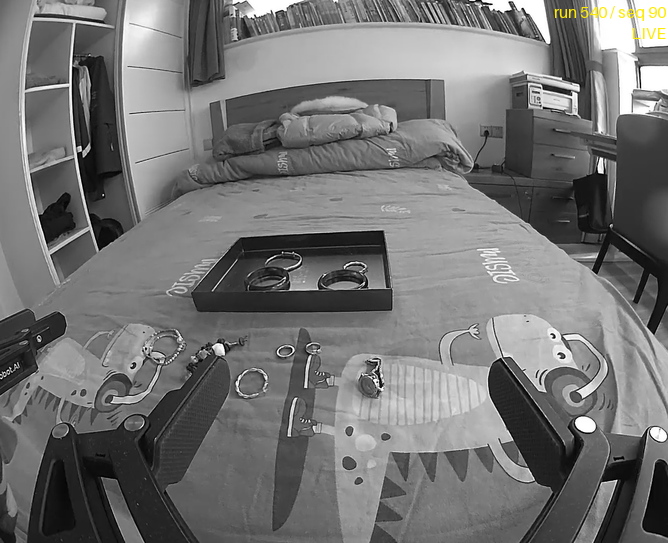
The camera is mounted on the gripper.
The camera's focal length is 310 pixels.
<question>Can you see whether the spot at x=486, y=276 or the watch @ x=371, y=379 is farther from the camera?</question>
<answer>the spot at x=486, y=276</answer>
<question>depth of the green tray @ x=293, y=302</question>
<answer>~0.422 m</answer>
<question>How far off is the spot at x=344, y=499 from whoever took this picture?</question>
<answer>~0.202 m</answer>
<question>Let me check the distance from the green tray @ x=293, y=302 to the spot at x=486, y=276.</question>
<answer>~0.312 m</answer>
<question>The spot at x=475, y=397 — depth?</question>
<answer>~0.267 m</answer>
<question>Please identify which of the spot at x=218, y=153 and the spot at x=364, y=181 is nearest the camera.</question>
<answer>the spot at x=364, y=181</answer>
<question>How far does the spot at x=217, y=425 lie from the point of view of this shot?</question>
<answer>~0.271 m</answer>
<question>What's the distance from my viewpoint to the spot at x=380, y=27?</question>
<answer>~1.520 m</answer>
